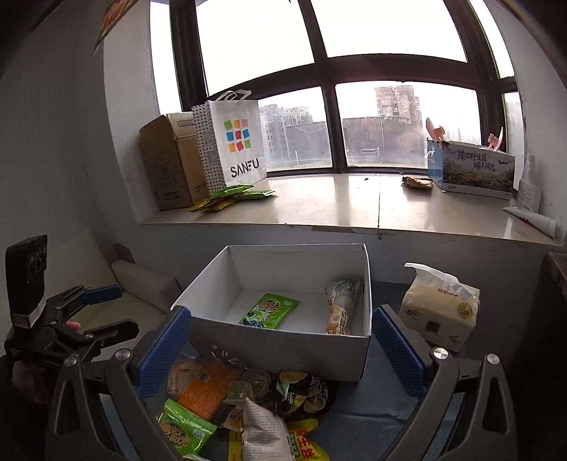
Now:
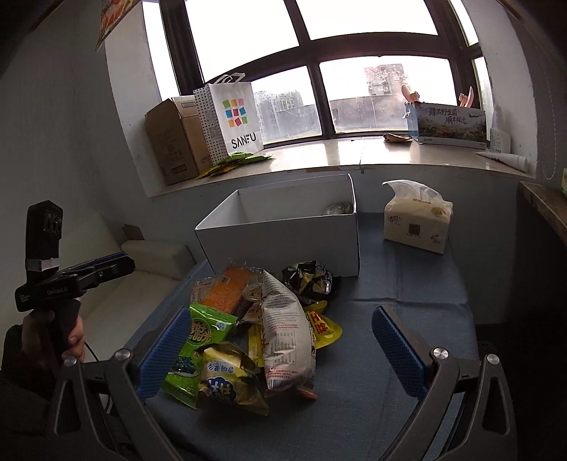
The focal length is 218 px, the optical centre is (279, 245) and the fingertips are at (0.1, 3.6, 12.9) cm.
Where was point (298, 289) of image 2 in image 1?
[287, 411]
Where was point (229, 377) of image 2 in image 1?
out of view
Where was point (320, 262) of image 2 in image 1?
[316, 375]
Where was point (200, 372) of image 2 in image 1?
out of view
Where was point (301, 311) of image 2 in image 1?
[285, 448]
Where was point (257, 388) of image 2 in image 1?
out of view
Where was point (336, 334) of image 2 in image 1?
[322, 460]
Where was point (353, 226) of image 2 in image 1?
[364, 348]
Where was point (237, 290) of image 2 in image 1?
[218, 393]
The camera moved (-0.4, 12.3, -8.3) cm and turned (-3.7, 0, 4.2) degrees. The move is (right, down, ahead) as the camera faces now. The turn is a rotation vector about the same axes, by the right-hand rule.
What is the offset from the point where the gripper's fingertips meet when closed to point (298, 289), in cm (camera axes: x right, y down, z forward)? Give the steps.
Match in image 1: (287, 411)
Lens distortion: too large to triangulate
Depth by eye ≈ 29.7 cm
Right of the camera ≈ 2.7 cm
Down from the camera ≈ 6.1 cm
From the fingertips = (right, down, depth) − fingertips = (2.7, 6.1, 29.7) − (0.1, 3.6, 12.9) = (2.6, 2.5, 16.8) cm
Between the fingers? no
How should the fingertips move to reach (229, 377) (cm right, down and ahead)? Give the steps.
Match in image 1: out of view, so can't triangulate
Depth by eye ≈ 19.7 cm
Right of the camera ≈ -5.4 cm
Down from the camera ≈ 14.1 cm
From the fingertips = (right, down, depth) − fingertips = (-5.4, 14.1, 19.7) − (0.1, 3.6, 12.9) = (-5.5, 10.5, 6.8) cm
Between the fingers? no
